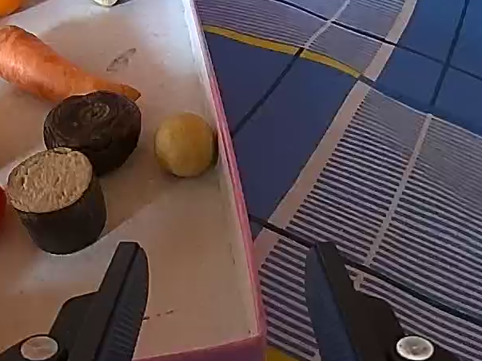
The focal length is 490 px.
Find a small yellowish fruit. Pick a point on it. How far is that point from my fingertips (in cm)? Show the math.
Where the fingertips would meet: at (229, 258), depth ≈ 12.9 cm
Small yellowish fruit: at (185, 144), depth ≈ 19.4 cm
Ahead = object depth - fingertip depth = 19.4 - 12.9 = 6.5 cm
Right of the fingertips ≈ -1.7 cm
Down from the fingertips ≈ -2.8 cm
Total distance = sqrt(ahead^2 + right^2 + down^2) = sqrt(6.5^2 + (-1.7)^2 + (-2.8)^2) = 7.3 cm
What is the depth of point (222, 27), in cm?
29.5
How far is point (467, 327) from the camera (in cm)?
15.2
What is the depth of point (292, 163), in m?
0.21
